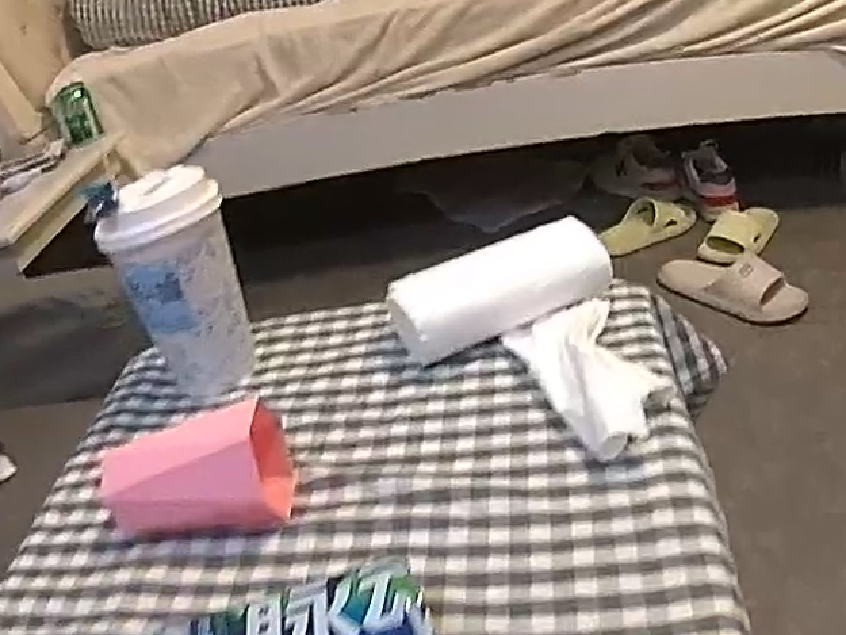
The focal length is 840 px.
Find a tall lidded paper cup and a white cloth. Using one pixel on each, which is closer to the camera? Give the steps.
Tall lidded paper cup: pixel (179, 286), depth ≈ 50.2 cm
White cloth: pixel (589, 383), depth ≈ 44.0 cm
Depths: 44.0 < 50.2
Closer to the camera: white cloth
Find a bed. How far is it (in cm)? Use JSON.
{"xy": [501, 45], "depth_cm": 147.2}
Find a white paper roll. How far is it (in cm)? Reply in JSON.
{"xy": [501, 301], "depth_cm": 51.8}
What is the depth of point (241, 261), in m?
1.944
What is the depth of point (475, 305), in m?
0.516
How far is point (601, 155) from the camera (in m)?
1.869
